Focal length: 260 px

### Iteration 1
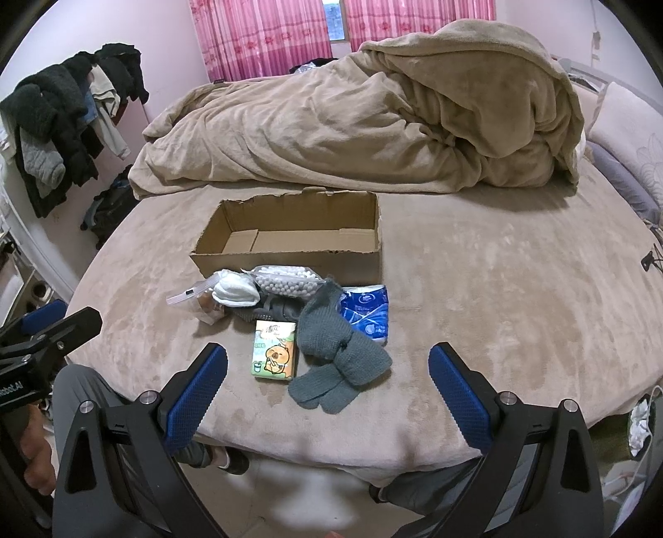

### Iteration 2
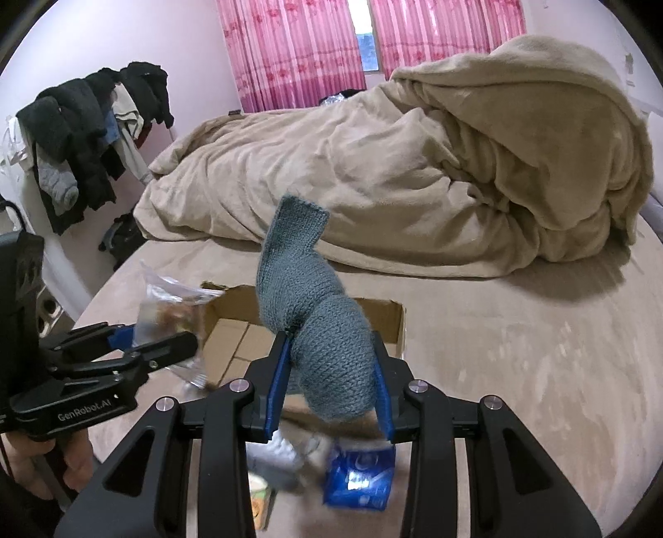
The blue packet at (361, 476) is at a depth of 16.1 cm.
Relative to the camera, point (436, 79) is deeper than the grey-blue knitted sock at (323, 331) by 15.4 cm.
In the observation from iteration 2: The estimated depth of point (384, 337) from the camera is 27.4 cm.
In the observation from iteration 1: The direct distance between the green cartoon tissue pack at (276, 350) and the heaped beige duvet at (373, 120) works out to 39.5 cm.
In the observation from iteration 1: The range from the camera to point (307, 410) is 24.2 cm.
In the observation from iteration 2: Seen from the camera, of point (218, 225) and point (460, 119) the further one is point (218, 225).
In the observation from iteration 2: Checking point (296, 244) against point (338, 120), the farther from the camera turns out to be point (338, 120).
